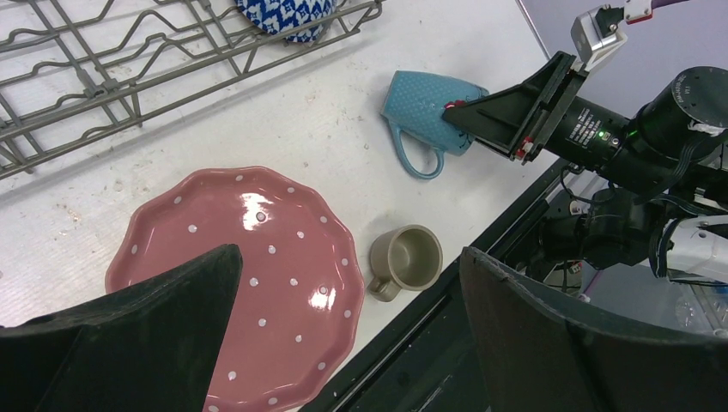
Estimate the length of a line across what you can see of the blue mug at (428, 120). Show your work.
Real size ≈ 11.5 cm
Edges: (411, 174), (443, 76)
Size in the image = √((443 - 411)² + (174 - 76)²) = 103 px
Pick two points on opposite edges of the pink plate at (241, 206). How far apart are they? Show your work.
Real size ≈ 19.3 cm
Edges: (170, 189), (325, 381)
Size in the image = √((325 - 170)² + (381 - 189)²) = 247 px
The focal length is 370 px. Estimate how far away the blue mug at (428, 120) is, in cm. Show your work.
Depth = focal length × real size / size in the image = 370 × 11.5 / 103 = 41.3 cm
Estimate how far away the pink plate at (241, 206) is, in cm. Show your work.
Depth = focal length × real size / size in the image = 370 × 19.3 / 247 = 28.9 cm
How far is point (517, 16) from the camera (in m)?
0.604
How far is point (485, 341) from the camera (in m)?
0.118
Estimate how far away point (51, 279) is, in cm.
28.1
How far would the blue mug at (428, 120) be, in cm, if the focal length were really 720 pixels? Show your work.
Depth = focal length × real size / size in the image = 720 × 11.5 / 103 = 80.4 cm
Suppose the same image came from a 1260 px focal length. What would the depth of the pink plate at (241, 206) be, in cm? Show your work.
Depth = focal length × real size / size in the image = 1260 × 19.3 / 247 = 98.5 cm
